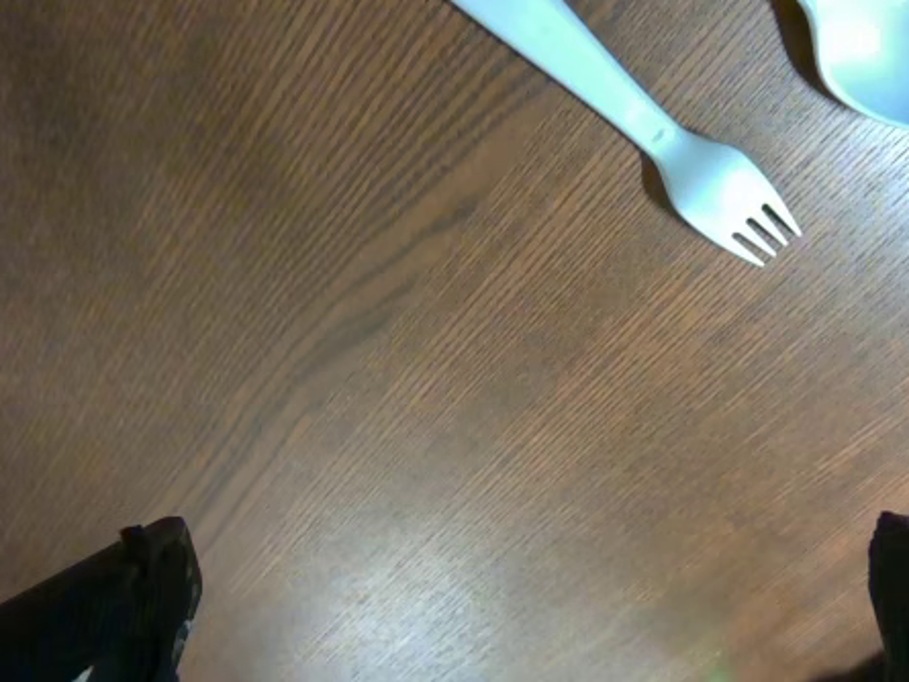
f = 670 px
1. After a 90-degree clockwise rotation of the image, is the fork near (x=724, y=199) positioned above or below the white spoon near (x=893, y=60)?
1: above 2: below
1
2. Right or left: which direction should I push the white spoon near (x=893, y=60) to widen its gap from the photo's centre line?
1: left 2: right
2
3. Would a line sliding down from the top of the photo reach the fork near (x=724, y=199) before the white spoon near (x=893, y=60)?
1: yes 2: no
2
